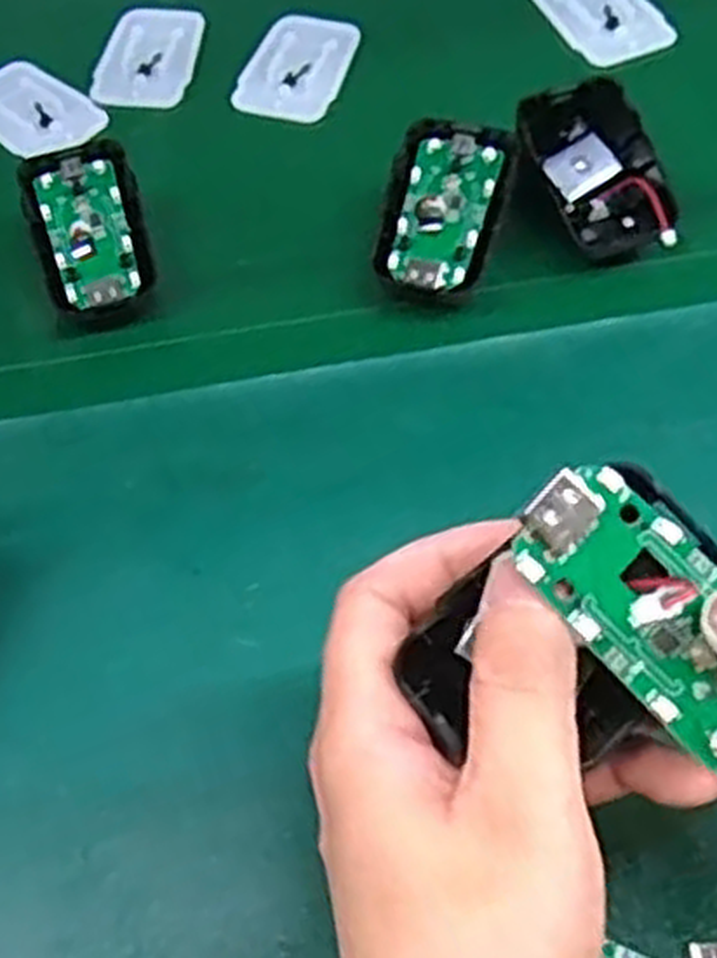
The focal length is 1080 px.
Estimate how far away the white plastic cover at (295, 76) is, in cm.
49.7
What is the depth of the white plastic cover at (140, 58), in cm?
51.2
